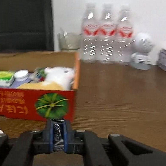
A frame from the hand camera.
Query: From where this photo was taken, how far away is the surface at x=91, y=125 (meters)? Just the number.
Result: 0.290
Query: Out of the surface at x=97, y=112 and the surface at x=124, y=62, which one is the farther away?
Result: surface at x=124, y=62
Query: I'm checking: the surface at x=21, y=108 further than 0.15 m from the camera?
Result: yes
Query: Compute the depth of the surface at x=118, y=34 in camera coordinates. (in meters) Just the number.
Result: 0.549
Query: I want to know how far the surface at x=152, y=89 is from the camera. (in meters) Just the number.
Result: 0.433
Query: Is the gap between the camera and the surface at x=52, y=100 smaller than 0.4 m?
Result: yes
